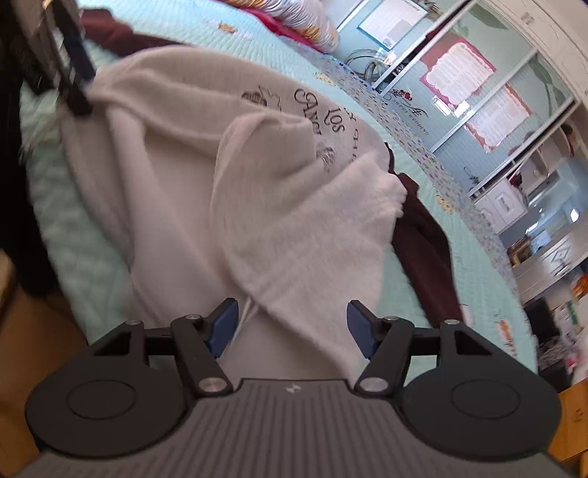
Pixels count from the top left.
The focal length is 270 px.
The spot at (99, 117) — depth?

Its depth is about 162 mm.

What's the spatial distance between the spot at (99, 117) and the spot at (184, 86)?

roughly 84 mm

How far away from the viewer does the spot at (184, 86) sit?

I'd say 207 mm.

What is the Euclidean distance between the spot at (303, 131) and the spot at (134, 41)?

276 mm or so.

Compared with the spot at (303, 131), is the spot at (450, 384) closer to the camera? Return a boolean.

True

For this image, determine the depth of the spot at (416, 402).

The spot at (416, 402) sits about 47 mm away.

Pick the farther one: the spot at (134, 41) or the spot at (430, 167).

The farther one is the spot at (430, 167).

